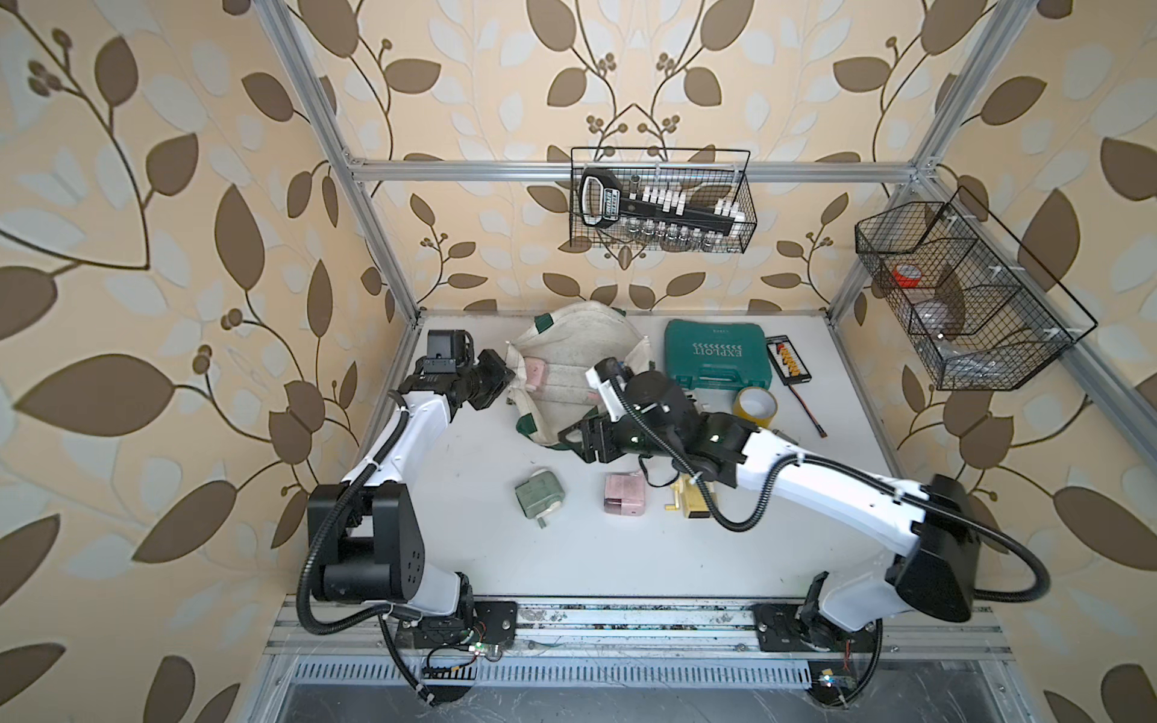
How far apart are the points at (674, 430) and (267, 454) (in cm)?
68.2
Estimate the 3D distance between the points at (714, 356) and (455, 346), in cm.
62.6
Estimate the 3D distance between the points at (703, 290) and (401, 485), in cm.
94.3
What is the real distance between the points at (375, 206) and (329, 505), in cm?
79.9
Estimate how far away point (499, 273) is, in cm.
115.8
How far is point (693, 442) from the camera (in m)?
0.562
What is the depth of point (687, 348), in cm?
108.3
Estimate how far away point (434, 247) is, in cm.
109.8
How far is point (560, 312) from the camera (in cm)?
89.1
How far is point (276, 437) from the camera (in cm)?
74.6
